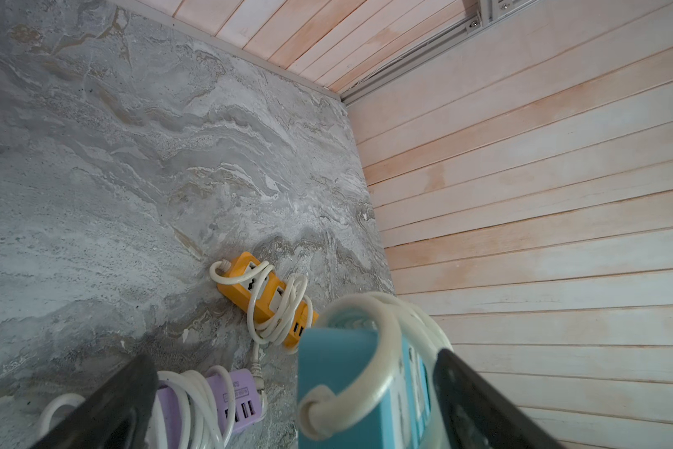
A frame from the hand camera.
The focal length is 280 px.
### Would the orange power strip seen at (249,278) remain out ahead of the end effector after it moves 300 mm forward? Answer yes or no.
no

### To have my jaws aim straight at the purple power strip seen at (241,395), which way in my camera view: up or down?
down

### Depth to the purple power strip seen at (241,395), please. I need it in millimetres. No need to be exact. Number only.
290

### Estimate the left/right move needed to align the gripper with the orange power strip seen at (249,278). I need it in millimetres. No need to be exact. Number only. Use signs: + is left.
57

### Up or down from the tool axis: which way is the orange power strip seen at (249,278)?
down

